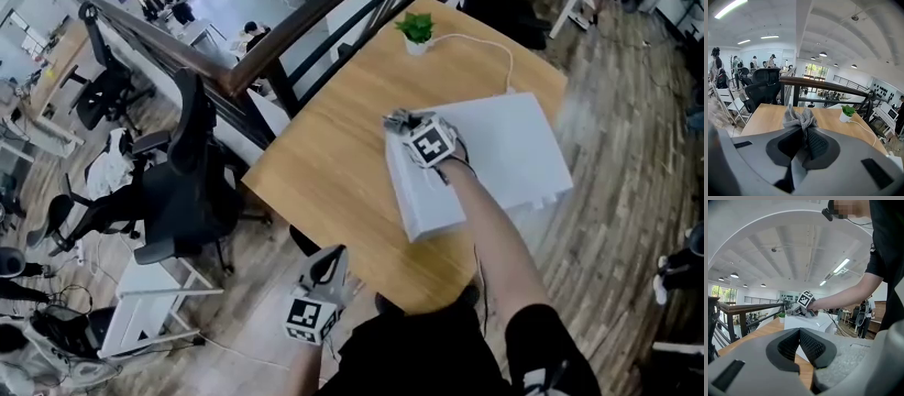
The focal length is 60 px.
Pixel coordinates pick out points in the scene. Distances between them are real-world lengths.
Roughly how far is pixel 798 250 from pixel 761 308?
3135mm

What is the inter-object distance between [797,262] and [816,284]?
3267 mm

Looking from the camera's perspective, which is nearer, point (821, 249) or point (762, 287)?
point (821, 249)

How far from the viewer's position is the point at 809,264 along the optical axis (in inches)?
132.59

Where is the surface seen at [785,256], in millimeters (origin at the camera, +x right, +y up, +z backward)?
(-1064, 2320, -2694)

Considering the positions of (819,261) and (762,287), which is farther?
(762,287)

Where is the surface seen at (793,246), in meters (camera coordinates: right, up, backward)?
(-0.509, 2.279, -2.023)

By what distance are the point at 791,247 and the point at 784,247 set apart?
342mm

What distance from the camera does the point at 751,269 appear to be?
3.58 metres

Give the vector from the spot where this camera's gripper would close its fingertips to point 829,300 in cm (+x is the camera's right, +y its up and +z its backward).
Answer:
(13.3, 3.9, -20.6)

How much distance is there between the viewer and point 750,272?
13.077 feet

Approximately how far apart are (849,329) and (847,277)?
11.905 feet

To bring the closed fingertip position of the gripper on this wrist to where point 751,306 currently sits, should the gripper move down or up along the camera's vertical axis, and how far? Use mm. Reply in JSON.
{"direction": "down", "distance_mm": 45}

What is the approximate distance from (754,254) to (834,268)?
516.5 cm

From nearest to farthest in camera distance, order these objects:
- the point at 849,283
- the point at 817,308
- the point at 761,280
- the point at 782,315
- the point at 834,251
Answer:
the point at 817,308 < the point at 782,315 < the point at 834,251 < the point at 849,283 < the point at 761,280

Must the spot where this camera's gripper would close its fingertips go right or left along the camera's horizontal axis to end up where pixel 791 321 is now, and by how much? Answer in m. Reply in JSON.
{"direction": "left", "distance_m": 0.096}

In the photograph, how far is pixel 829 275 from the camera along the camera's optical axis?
10.860 ft

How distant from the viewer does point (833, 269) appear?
352.5 cm

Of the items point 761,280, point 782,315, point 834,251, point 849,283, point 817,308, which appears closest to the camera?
point 817,308

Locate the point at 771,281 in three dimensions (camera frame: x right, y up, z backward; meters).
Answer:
(-3.968, 1.982, -5.952)

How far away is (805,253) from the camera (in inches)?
102.38

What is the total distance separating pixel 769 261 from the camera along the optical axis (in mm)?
3186

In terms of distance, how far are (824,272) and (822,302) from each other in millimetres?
4661

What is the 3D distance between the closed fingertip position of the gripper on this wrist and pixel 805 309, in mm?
232

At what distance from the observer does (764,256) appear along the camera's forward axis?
8.655ft

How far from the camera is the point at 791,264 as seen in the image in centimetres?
373.9
